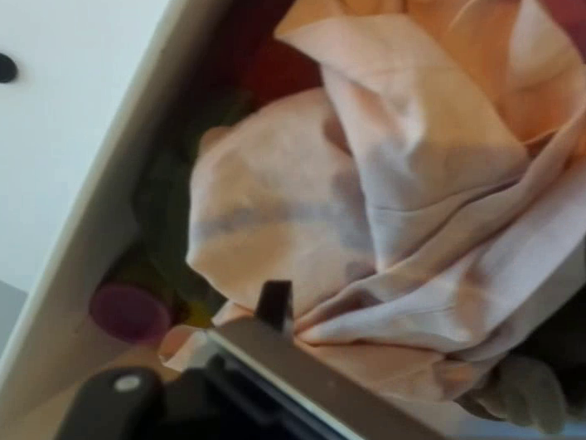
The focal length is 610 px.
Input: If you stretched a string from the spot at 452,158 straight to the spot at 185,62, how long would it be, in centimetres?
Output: I'd say 13.3 cm.
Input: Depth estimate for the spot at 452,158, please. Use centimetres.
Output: It's roughly 17.5 cm from the lens.
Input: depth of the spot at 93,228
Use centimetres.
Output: I'd say 29.6 cm.
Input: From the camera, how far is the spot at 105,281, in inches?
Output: About 15.3 in from the camera.
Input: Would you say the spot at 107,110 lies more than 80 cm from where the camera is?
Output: No
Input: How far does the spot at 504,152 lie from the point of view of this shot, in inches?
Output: The camera is 7.0 in from the spot at 504,152.
